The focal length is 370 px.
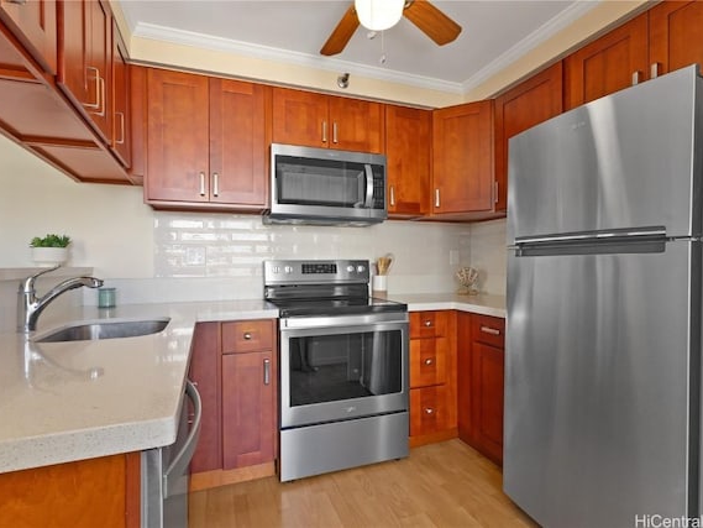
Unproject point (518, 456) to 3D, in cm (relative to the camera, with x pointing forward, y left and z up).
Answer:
(165, -73, -85)

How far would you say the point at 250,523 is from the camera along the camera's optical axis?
1603mm

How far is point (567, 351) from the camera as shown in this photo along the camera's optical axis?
143cm

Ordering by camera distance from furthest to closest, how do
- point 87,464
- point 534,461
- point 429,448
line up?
point 429,448 → point 534,461 → point 87,464

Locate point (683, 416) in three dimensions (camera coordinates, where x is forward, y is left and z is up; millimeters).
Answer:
(1107, -968, -444)

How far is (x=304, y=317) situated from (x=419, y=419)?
1.00 m

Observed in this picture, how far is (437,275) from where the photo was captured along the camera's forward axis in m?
2.92

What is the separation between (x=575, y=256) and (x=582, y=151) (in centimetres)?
38

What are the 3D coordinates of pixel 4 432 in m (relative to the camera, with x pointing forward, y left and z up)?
(0.50, 0.48, -0.23)

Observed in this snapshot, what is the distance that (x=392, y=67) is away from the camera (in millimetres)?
2351

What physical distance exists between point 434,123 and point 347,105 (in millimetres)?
630

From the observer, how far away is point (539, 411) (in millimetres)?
1541

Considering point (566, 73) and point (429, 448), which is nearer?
point (566, 73)

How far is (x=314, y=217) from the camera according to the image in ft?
7.23

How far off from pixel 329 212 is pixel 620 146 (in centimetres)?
142

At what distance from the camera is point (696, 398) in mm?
1107

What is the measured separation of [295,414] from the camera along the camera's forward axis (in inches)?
75.3

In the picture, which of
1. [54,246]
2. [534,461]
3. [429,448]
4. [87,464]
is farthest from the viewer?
[429,448]

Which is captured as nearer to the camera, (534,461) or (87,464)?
(87,464)

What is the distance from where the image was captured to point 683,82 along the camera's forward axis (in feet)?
3.69

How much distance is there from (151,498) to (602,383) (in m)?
1.39

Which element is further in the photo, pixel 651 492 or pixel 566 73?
pixel 566 73

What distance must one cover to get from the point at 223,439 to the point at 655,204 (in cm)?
203
